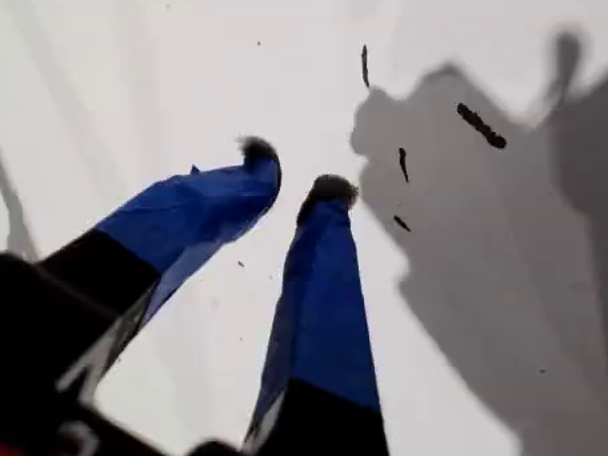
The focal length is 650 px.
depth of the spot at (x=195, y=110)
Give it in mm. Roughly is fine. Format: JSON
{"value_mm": 254}
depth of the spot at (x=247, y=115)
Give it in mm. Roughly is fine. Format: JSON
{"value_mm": 231}
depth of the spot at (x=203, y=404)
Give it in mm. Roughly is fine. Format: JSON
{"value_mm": 291}
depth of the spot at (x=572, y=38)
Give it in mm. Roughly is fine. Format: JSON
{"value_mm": 143}
